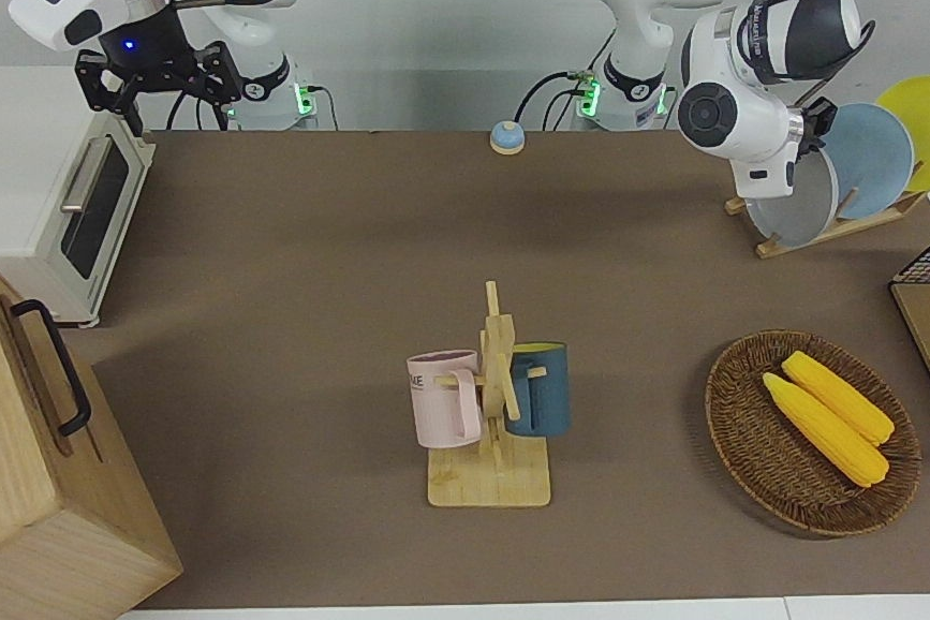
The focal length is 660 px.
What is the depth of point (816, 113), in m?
0.888
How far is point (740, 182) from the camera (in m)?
0.856
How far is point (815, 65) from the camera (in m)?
0.696
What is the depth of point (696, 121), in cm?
74.3
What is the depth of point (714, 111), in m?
0.725
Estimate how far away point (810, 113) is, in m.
0.891
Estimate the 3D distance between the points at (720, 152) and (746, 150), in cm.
3.1
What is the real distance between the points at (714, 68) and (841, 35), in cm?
12.4
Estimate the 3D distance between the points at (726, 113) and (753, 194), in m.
0.178
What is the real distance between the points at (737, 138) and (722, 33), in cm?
12.4
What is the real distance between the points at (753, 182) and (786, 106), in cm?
10.1
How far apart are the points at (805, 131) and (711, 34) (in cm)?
20.5
